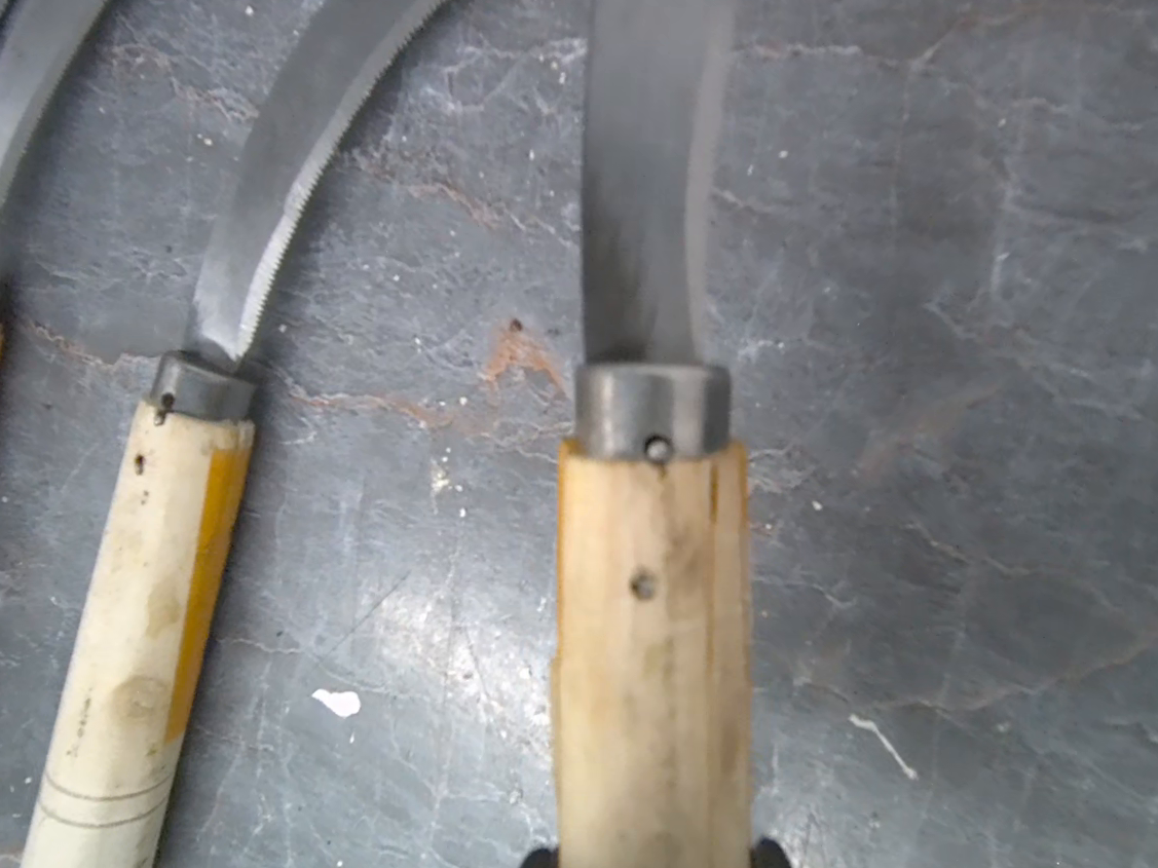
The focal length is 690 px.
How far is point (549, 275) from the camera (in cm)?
13.5
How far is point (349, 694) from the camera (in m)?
0.15
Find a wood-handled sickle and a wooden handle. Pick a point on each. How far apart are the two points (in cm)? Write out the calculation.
Wood-handled sickle: pixel (173, 511), depth ≈ 13.7 cm
Wooden handle: pixel (652, 661), depth ≈ 6.8 cm
Offset in the image plane ≈ 9.6 cm
Depth offset = 13.7 - 6.8 = 6.9 cm
Distance = sqrt(offset in the image plane^2 + depth offset^2) = sqrt(9.6^2 + 6.9^2) = 11.8 cm
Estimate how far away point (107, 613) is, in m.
0.14
